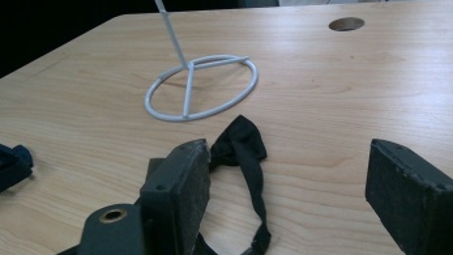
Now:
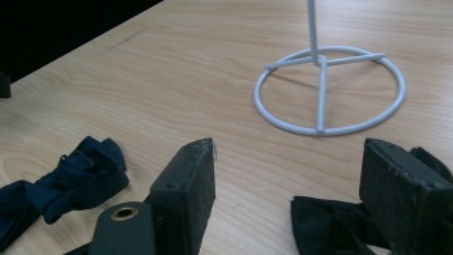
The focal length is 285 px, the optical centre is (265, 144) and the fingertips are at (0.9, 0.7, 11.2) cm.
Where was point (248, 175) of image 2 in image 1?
[129, 155]
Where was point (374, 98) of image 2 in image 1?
[233, 90]
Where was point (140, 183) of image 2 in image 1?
[44, 173]
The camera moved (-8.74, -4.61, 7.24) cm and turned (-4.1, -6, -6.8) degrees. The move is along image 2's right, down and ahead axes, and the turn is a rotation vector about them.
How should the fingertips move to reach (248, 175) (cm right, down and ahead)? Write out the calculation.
Match in image 1: (129, 155)
Lens distortion: small
With the camera's turn undone = (129, 155) rotated by (4.1, 6, 6.8) degrees = (165, 121)
Parallax in x = 165 - 248 = -83 px
Pixels from centre = 165 - 265 = -100 px
Depth = (focal length · move right - pixels from centre · move ahead) / parallax = (285 · (-8.74) - (-100) · 7.24) / (-83) = (-2490.9 - (-724)) / (-83) = -1766.9 / (-83) = 21.3 cm
Right of the camera = (x - centre x) · depth / focal length = (248 - 265) · 21.3 / 285 = -1.3 cm
Down from the camera = (y - centre y) · depth / focal length = (175 - 144) · 21.3 / 285 = 2.3 cm
From the fingertips = (right, down, depth) - fingertips = (-1.3, 2.3, 21.3) - (0.9, 0.7, 11.2) = (-2.2, 1.6, 10.1) cm
Between the fingers? no
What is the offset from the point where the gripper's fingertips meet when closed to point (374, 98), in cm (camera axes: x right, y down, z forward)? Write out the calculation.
Match in image 1: (233, 90)
Lens distortion: small
With the camera's turn undone = (233, 90) rotated by (4.1, 6, 6.8) degrees = (271, 67)
Parallax in x = 271 - 374 = -103 px
Pixels from centre = 271 - 265 = 6 px
Depth = (focal length · move right - pixels from centre · move ahead) / parallax = (285 · (-8.74) - 6 · 7.24) / (-103) = (-2490.9 - 43.44) / (-103) = -2534.34 / (-103) = 24.6 cm
Right of the camera = (x - centre x) · depth / focal length = (374 - 265) · 24.6 / 285 = 9.4 cm
Down from the camera = (y - centre y) · depth / focal length = (98 - 144) · 24.6 / 285 = -4.0 cm
From the fingertips = (right, down, depth) - fingertips = (9.4, -4.0, 24.6) - (0.9, 0.7, 11.2) = (8.5, -4.7, 13.4) cm
Between the fingers? no
